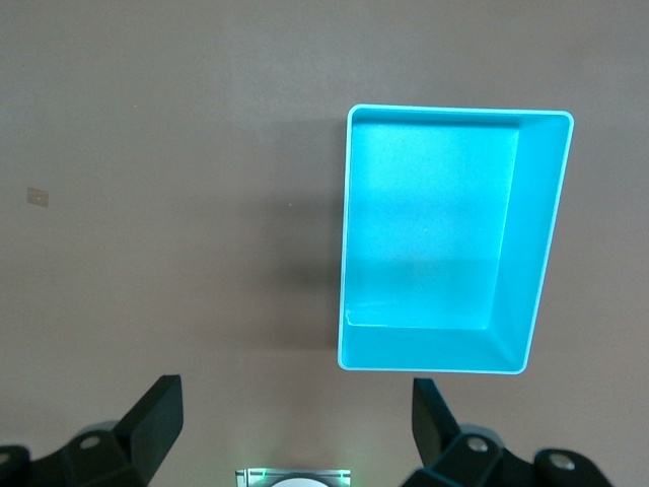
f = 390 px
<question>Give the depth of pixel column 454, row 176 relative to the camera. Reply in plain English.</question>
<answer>Pixel column 454, row 176 sits 0.528 m from the camera.</answer>
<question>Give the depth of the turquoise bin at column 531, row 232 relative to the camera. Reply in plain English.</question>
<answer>The turquoise bin at column 531, row 232 sits 0.483 m from the camera.</answer>
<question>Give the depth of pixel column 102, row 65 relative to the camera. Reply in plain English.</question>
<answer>Pixel column 102, row 65 sits 0.493 m from the camera.</answer>
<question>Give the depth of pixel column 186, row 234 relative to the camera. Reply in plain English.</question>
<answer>Pixel column 186, row 234 sits 0.554 m from the camera.</answer>
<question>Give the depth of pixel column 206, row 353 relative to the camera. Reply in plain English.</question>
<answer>Pixel column 206, row 353 sits 0.607 m from the camera.</answer>
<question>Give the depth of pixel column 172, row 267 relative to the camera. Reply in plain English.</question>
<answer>Pixel column 172, row 267 sits 0.567 m from the camera.</answer>
